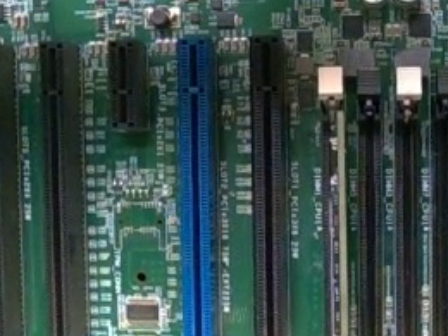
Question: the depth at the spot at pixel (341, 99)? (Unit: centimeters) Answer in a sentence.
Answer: I'd say 17.5 centimeters.

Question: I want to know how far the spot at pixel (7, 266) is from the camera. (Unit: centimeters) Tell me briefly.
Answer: Approximately 21.0 centimeters.

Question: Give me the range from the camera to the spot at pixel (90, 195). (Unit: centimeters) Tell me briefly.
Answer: Depth: 20.8 centimeters.

